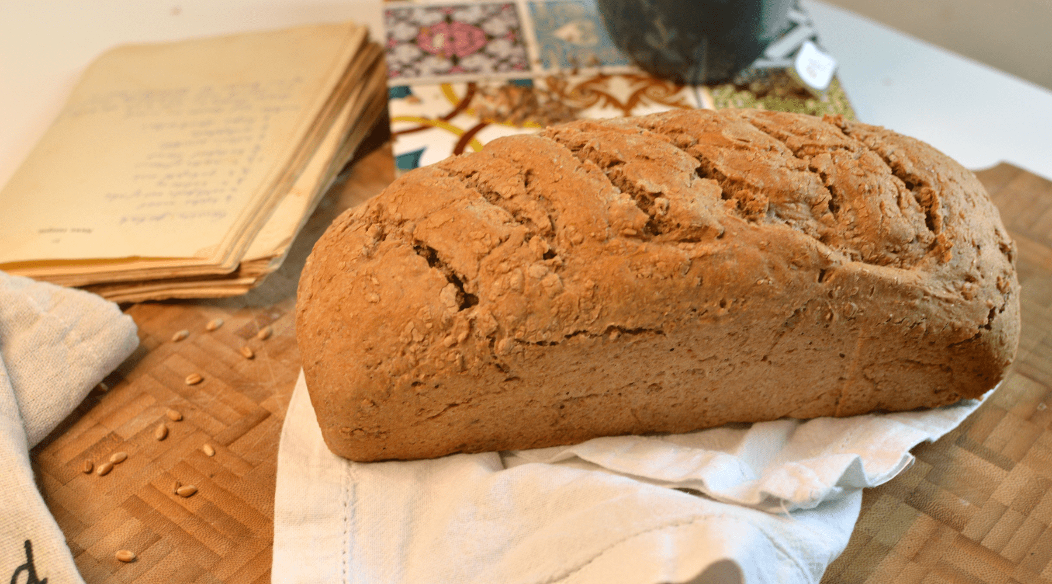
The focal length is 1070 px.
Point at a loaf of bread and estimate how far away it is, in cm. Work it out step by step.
Pixel: (654, 284)
Edge pixels: (297, 320), (1012, 247)
Span in pixels = √((1012 − 297)² + (320 − 247)²) = 719 px
Actual span ≈ 27.0 cm
Depth = focal length × actual span ÷ span in pixels = 1070 × 27.0 ÷ 719 = 40.2 cm
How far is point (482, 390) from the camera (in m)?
0.399
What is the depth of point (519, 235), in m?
0.386
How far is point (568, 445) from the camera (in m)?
0.431
